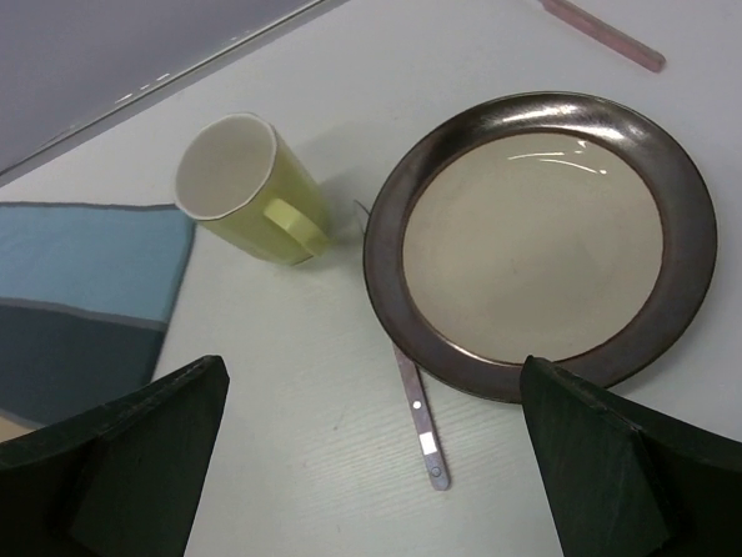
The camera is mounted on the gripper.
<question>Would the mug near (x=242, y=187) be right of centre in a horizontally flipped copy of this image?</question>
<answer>Yes.</answer>
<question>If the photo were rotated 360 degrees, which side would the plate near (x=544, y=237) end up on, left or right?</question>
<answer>Right.</answer>
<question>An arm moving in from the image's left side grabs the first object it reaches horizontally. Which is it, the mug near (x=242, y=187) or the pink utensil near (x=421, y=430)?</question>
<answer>The mug.</answer>
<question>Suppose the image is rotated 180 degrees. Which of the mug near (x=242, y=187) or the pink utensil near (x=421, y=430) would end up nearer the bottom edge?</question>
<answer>The mug.</answer>
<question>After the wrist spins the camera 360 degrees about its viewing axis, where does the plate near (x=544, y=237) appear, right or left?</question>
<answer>Right.</answer>
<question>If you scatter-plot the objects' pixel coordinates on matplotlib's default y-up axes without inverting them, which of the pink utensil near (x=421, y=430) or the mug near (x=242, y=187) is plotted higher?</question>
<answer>The pink utensil.</answer>
